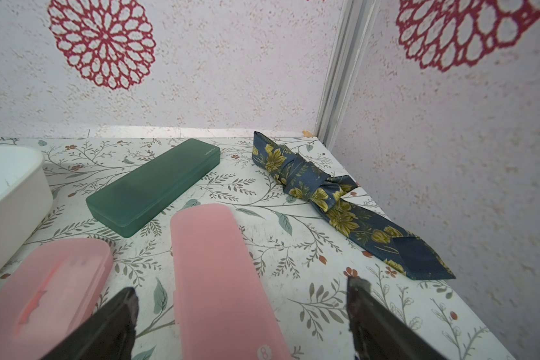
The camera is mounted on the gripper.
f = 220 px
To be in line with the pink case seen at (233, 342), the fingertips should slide 8 mm left.
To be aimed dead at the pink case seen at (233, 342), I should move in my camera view down.
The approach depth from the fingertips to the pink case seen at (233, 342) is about 34 mm.
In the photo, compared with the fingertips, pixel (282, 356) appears lower.
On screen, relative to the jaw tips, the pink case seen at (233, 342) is lower.
